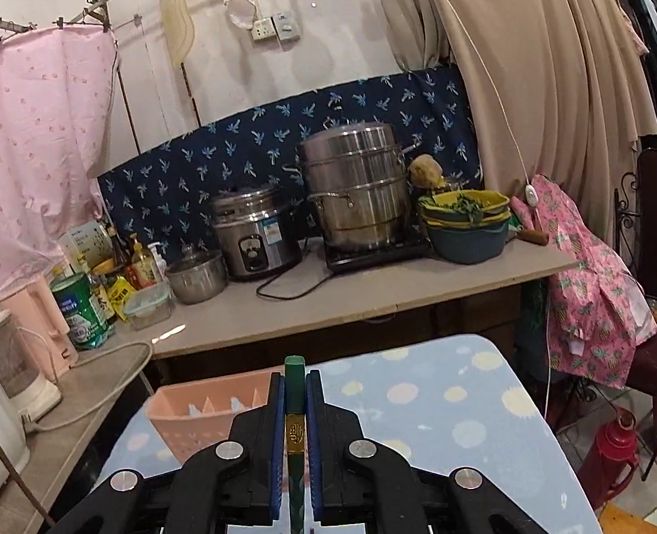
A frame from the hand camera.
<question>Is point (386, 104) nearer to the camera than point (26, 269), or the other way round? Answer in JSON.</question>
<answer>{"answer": "point (26, 269)"}</answer>
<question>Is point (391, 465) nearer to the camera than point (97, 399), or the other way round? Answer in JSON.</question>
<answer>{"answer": "point (391, 465)"}</answer>
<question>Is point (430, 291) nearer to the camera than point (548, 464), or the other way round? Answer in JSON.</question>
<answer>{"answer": "point (548, 464)"}</answer>
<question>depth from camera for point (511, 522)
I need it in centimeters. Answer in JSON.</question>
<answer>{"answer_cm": 4.3}</answer>
